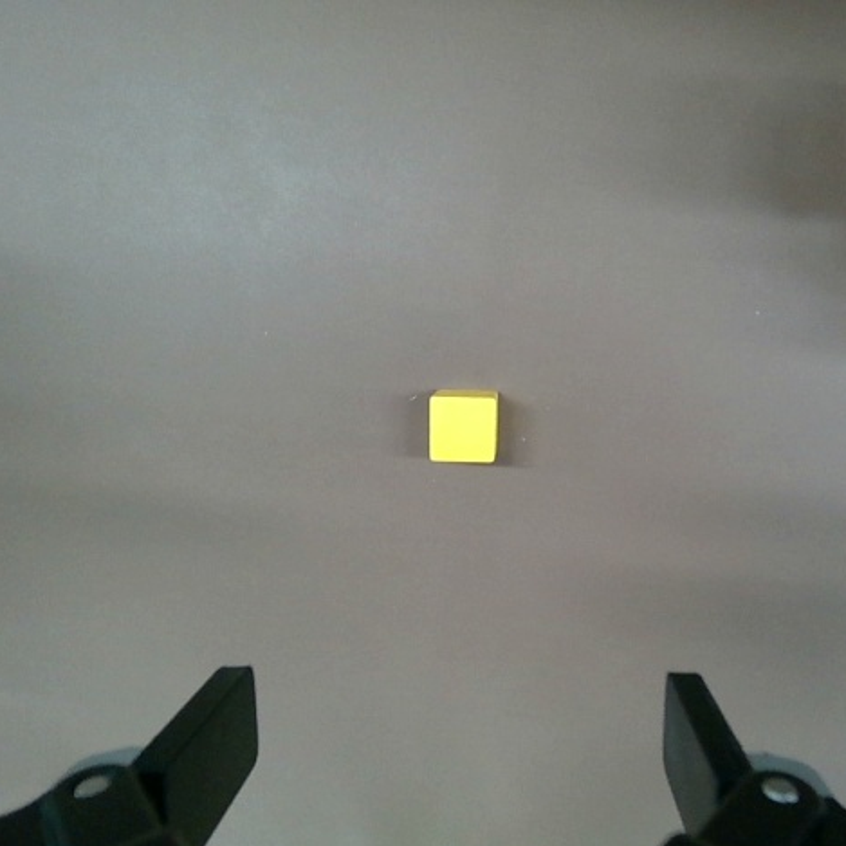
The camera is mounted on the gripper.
(1) Jaw opening for the yellow block? Give it in metres.
Solution: Maybe 0.050 meters.
(2) For this image, determine the depth of the yellow block. Give it in metres.
Solution: Approximately 0.524 meters.
